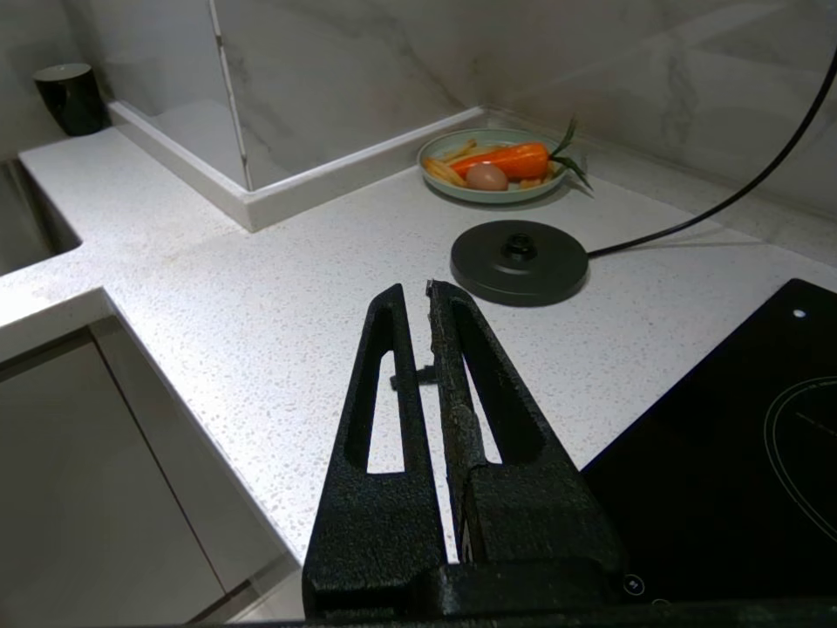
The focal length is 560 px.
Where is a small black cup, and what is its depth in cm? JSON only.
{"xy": [67, 81], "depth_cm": 89.7}
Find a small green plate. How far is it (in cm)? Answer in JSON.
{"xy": [489, 136], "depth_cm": 81.6}
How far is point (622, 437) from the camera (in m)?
0.418
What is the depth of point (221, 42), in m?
0.564
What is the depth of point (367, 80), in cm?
70.1
